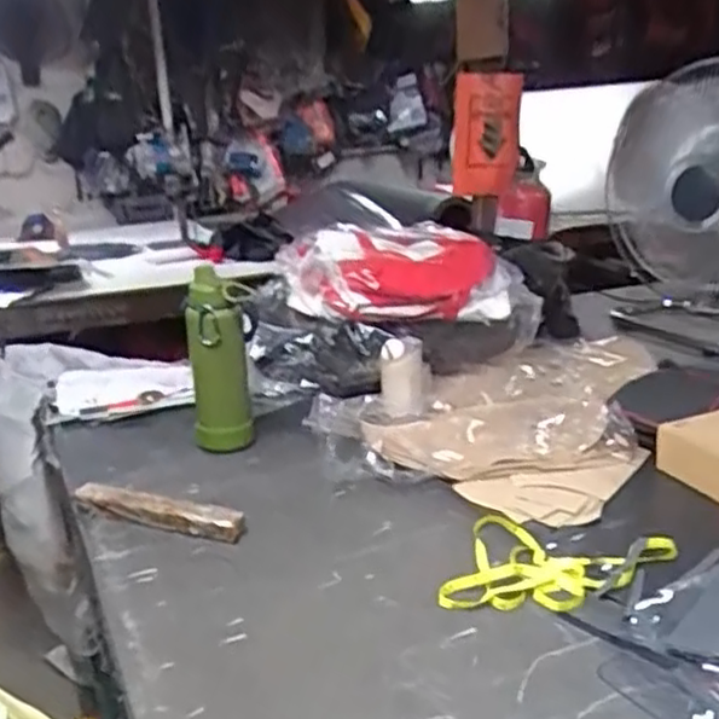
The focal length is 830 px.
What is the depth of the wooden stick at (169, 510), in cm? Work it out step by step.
Opposite edges: (73, 496), (245, 528)
True span ≈ 23.8 cm
Span in pixels = √((245 - 73)² + (528 - 496)²) = 175 px
Depth = focal length × true span / span in pixels = 830 × 23.8 / 175 = 112.9 cm
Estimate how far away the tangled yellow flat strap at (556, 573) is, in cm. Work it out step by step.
Opposite edges: (473, 551), (677, 556)
True span ≈ 24.3 cm
Span in pixels = √((677 - 473)² + (556 - 551)²) = 204 px
Depth = focal length × true span / span in pixels = 830 × 24.3 / 204 = 98.9 cm
